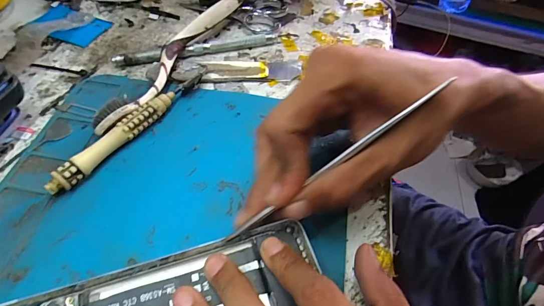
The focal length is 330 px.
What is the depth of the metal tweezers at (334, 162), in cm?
15.9
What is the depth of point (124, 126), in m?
0.206
